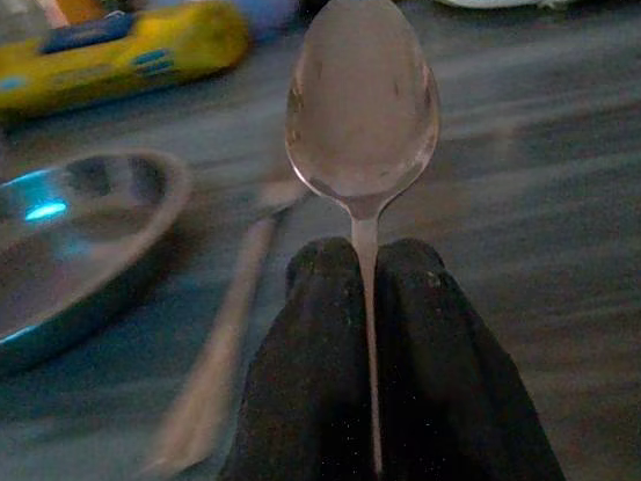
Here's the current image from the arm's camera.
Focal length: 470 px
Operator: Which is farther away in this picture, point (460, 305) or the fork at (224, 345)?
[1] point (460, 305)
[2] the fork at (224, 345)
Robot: [2] the fork at (224, 345)
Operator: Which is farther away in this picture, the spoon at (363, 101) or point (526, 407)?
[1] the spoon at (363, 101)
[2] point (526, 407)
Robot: [1] the spoon at (363, 101)
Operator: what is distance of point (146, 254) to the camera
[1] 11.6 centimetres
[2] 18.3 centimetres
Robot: [2] 18.3 centimetres
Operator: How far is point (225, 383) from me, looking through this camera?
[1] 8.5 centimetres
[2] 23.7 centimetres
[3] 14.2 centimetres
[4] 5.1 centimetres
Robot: [3] 14.2 centimetres
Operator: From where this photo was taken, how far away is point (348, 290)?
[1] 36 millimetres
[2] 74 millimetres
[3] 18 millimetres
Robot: [2] 74 millimetres
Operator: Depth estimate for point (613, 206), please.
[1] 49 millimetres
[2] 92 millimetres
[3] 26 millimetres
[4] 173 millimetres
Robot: [4] 173 millimetres
